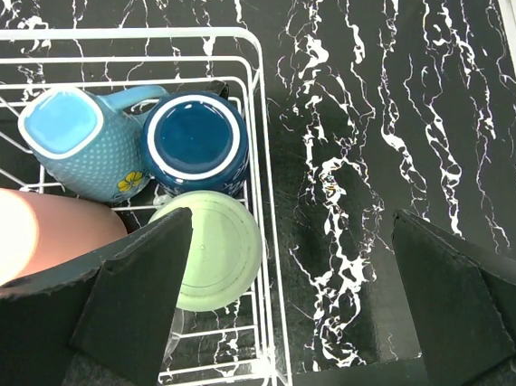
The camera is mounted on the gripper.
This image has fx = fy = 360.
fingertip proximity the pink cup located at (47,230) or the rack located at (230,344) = pink cup
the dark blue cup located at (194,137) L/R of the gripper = left
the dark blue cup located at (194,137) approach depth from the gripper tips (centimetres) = 11.9
